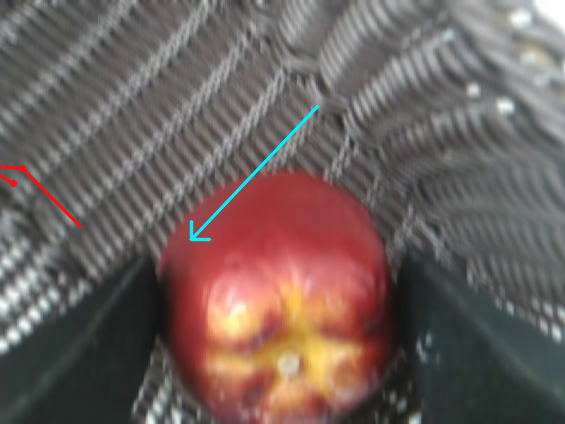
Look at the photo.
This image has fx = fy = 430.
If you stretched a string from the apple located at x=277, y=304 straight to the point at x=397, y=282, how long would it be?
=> 4.3 cm
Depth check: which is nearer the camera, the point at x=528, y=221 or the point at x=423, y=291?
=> The point at x=423, y=291
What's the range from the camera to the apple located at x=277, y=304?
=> 9.4 cm
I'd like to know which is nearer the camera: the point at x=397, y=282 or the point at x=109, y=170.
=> The point at x=397, y=282
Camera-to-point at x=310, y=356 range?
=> 9.9 cm
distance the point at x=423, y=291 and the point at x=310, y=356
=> 3.1 cm
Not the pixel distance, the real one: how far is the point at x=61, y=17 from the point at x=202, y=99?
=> 6.3 cm
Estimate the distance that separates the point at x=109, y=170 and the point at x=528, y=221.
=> 15.8 cm
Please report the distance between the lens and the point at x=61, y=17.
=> 17.3 cm
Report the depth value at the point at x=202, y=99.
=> 18.0 cm
